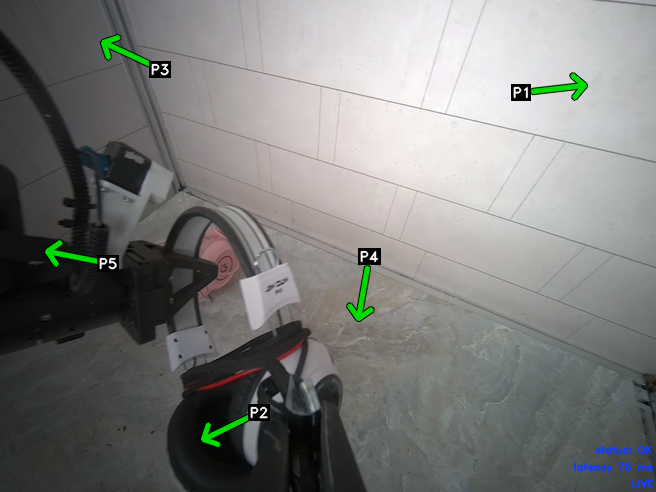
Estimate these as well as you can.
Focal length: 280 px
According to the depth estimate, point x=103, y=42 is 58 cm from the camera.
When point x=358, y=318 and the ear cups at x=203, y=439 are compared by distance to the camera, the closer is the ear cups at x=203, y=439.
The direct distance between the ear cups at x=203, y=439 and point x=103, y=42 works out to 77 cm.
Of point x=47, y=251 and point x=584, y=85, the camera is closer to point x=47, y=251.
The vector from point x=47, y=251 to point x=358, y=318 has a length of 49 cm.
